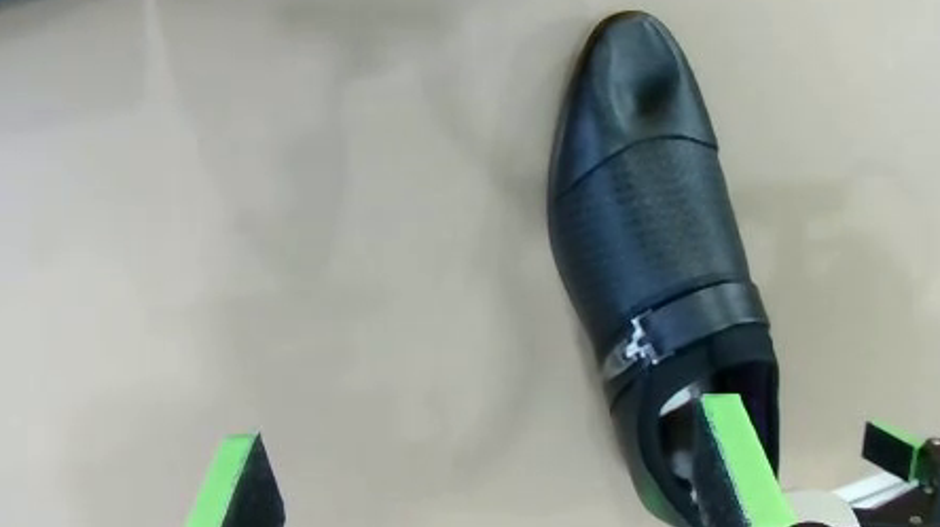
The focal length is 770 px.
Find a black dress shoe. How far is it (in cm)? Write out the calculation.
Position in the image: (644, 235)
Edges: (570, 297), (741, 249)
Apparent span = √((741 - 570)² + (297 - 249)²) = 178 px
Physical span ≈ 9.0 cm
Depth = focal length · physical span / apparent span = 770 · 9.0 / 178 = 38.9 cm
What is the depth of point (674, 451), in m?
0.364
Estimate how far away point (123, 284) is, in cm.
38.5
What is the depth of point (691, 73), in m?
0.381
